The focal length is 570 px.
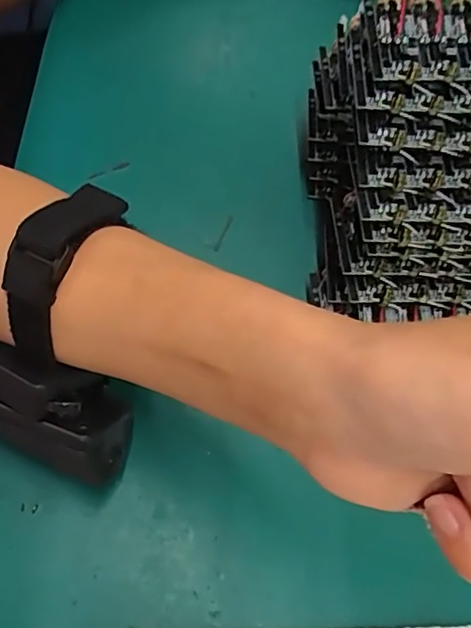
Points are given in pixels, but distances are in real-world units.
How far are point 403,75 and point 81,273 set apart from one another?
6.05 inches

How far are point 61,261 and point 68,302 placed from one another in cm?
1.5

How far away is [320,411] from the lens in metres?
0.14

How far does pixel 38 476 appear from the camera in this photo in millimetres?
227

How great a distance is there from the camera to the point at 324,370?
5.35 inches

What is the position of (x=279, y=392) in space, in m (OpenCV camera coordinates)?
(0.009, 0.020, 0.144)

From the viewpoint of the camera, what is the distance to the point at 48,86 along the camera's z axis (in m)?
0.51

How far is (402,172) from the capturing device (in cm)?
25.0

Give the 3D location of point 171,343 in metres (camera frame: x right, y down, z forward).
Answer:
(-0.020, 0.010, 0.168)

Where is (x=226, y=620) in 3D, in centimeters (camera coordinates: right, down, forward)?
(-0.5, 11.6, 21.0)

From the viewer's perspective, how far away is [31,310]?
0.19 m

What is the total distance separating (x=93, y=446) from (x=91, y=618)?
2.69 inches

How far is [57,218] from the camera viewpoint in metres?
0.20

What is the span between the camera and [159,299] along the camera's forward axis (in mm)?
172

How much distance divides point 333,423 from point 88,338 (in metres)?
0.09

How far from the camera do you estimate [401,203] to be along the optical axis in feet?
0.81
